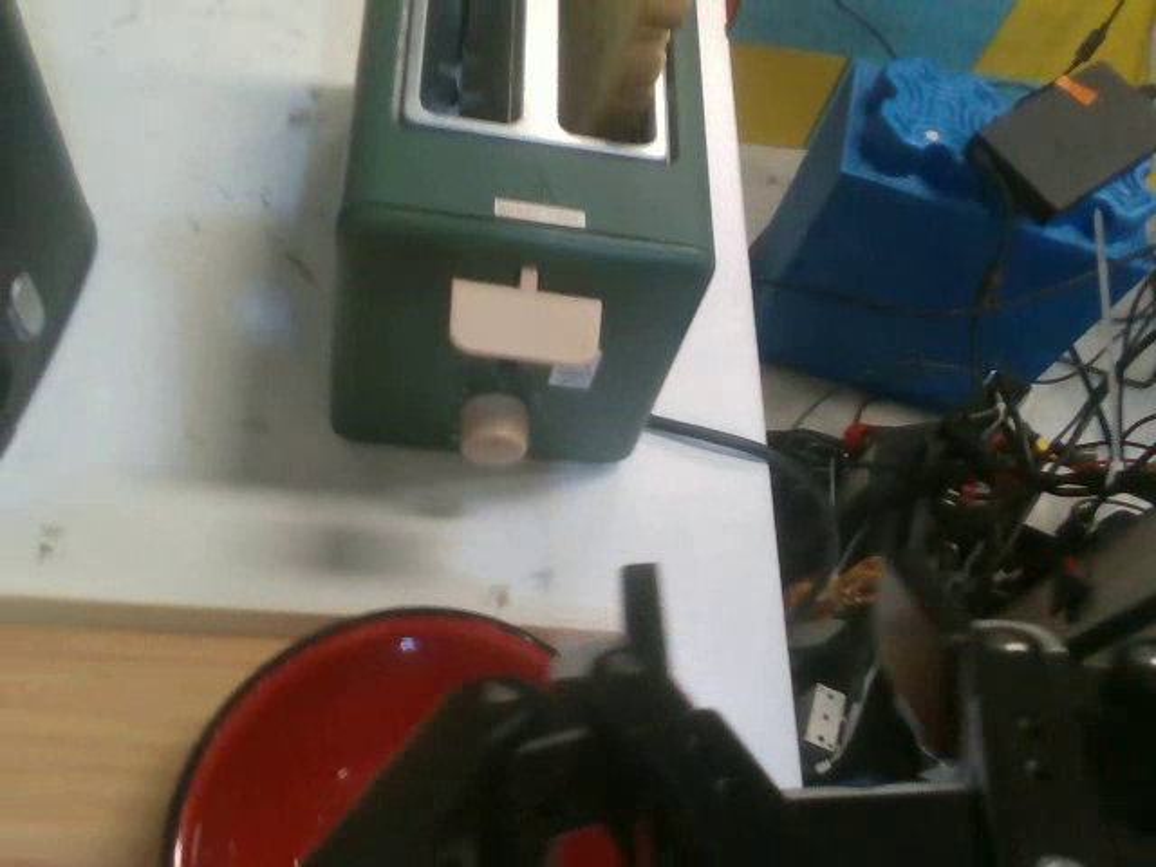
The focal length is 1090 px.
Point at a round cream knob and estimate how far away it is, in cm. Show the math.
Location: (494, 430)
Endpoints: (494, 392), (494, 465)
Apparent size = 465 - 392 = 73 px
Physical size: about 3.1 cm
Distance from the camera = focal length * physical size / apparent size = 1090 * 3.1 / 73 = 46.3 cm
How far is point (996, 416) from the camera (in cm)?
77.3
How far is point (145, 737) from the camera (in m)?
0.402
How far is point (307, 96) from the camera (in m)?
0.568
